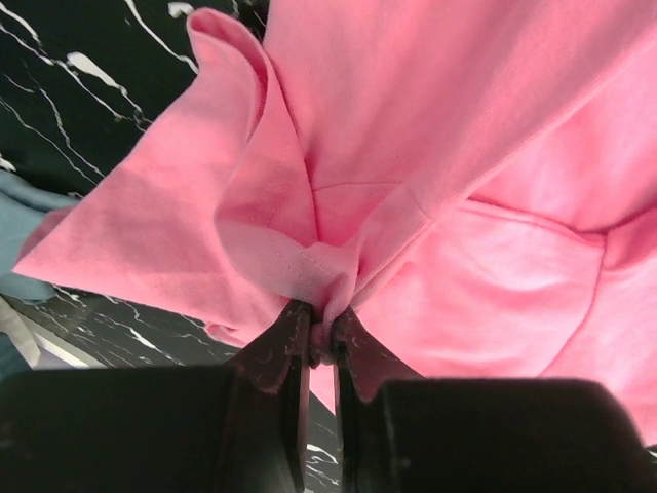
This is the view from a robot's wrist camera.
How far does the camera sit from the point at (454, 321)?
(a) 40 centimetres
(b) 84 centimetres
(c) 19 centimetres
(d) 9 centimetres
(c) 19 centimetres
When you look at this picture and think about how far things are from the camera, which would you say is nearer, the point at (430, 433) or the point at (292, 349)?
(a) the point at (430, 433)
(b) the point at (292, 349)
(a) the point at (430, 433)
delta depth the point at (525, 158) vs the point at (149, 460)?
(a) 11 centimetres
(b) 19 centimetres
(a) 11 centimetres
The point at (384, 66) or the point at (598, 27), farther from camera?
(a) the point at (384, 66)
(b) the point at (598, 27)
(a) the point at (384, 66)
